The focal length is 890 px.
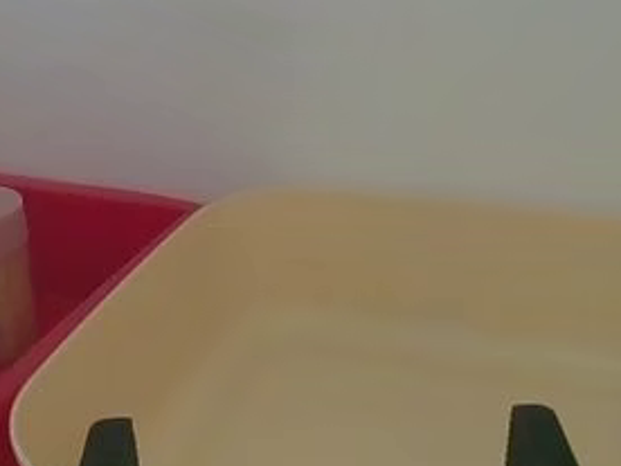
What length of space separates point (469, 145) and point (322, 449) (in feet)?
0.545

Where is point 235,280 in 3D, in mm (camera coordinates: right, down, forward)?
(-40, 25, 463)

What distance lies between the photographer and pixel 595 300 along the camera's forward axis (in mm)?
441

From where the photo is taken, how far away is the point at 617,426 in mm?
409

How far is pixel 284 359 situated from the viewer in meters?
0.453

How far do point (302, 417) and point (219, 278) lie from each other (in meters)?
0.086

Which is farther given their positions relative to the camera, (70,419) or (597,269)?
(597,269)

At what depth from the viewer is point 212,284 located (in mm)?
448

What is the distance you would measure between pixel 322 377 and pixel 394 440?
5.6 centimetres

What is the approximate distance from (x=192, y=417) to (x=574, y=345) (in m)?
0.194

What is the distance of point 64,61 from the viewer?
18.93 inches

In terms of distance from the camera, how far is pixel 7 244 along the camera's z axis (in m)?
0.417

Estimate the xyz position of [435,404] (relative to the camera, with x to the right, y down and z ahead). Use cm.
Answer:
(5.9, 8.2, 42.4)

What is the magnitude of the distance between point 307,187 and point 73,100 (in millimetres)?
142

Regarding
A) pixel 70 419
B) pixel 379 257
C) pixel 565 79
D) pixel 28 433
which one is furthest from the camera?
pixel 379 257

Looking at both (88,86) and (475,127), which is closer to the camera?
(475,127)

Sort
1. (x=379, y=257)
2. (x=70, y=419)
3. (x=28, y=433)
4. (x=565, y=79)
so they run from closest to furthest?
(x=28, y=433) → (x=70, y=419) → (x=565, y=79) → (x=379, y=257)

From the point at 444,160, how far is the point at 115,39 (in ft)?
0.605

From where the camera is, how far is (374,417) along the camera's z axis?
41.3 cm

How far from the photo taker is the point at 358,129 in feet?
1.495

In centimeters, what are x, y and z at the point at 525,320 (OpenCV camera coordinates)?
(10.9, 4.5, 45.3)

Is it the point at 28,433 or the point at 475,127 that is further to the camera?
the point at 475,127

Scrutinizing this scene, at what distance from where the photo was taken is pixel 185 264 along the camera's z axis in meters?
0.421
